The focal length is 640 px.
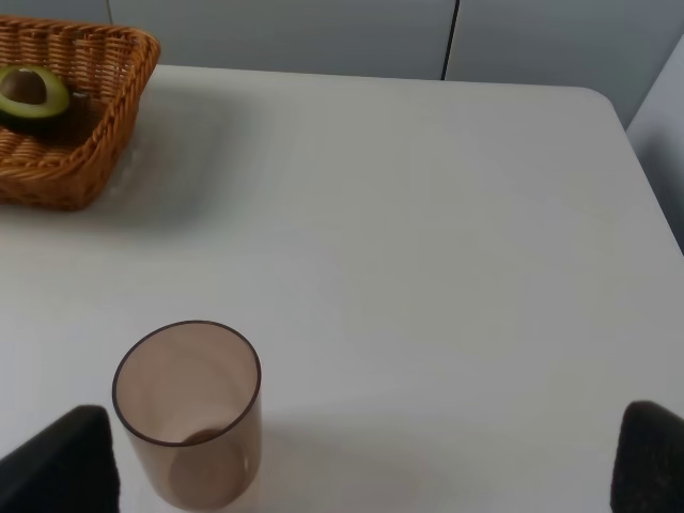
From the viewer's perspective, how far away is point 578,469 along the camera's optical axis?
0.393 m

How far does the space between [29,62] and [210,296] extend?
11.82 inches

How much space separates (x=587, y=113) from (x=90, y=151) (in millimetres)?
468

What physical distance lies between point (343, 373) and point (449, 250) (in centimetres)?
14.4

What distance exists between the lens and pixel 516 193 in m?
0.560

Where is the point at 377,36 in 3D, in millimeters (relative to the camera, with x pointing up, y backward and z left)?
(253, -731, -43)

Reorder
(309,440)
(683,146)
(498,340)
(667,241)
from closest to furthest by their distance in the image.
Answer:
1. (309,440)
2. (498,340)
3. (667,241)
4. (683,146)

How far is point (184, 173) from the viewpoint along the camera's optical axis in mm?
552

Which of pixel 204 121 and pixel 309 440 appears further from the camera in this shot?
pixel 204 121

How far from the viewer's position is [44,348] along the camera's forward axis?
0.428m

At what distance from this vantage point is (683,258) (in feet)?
1.706

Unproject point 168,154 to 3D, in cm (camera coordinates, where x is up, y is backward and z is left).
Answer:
(9.4, -56.8, 15.1)

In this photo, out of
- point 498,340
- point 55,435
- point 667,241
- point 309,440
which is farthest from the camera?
point 667,241

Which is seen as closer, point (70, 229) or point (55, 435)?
point (55, 435)

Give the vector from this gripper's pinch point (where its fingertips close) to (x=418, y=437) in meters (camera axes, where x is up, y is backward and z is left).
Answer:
(-0.079, -0.281, -0.044)

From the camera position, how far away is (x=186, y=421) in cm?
39.1

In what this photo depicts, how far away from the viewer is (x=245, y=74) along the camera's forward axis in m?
0.661

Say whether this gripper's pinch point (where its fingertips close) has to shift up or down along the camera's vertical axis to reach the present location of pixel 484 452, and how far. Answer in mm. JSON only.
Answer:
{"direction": "down", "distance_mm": 86}

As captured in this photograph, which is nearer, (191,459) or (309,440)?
(191,459)

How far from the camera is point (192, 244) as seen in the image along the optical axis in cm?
49.8

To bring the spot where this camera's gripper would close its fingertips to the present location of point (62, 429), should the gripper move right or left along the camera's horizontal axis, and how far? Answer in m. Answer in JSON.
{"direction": "left", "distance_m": 0.049}

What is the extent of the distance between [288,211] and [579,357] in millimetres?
248

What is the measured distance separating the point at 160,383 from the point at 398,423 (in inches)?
5.86

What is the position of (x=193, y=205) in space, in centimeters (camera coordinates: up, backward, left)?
(4.5, -52.7, 11.9)

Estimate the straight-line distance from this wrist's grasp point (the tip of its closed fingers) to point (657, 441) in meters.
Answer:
0.049

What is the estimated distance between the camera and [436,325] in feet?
1.508

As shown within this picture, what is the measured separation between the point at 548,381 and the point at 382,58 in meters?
0.455
